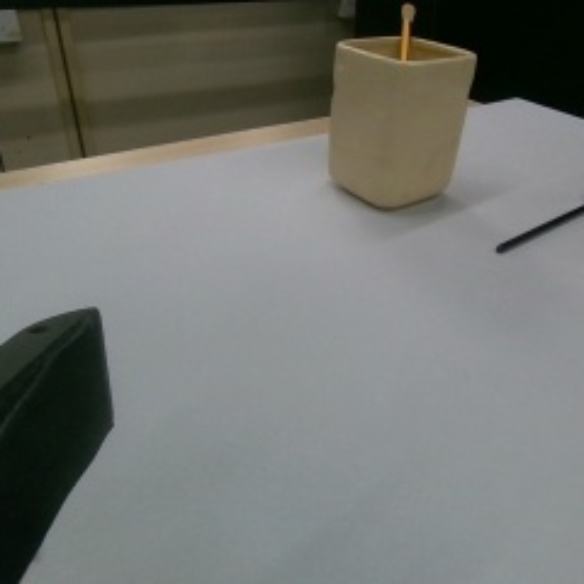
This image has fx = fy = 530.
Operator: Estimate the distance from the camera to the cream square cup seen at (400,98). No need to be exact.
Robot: ~36 centimetres.
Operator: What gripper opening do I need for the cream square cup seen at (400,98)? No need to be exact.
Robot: ~10 centimetres.
